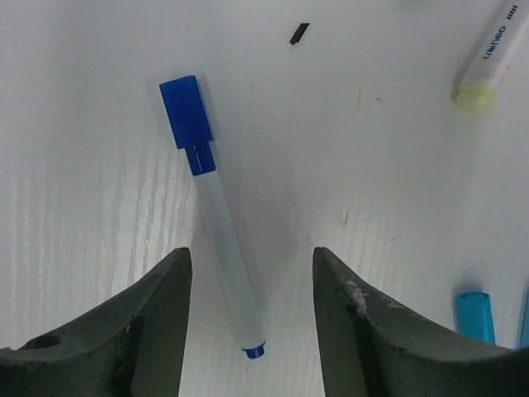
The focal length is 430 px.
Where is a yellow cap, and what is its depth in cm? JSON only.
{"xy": [473, 99], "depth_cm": 14.9}
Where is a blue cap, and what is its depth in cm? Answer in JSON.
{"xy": [181, 93], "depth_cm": 14.5}
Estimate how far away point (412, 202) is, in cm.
15.9
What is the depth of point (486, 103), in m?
0.151
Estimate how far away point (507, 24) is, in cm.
14.6
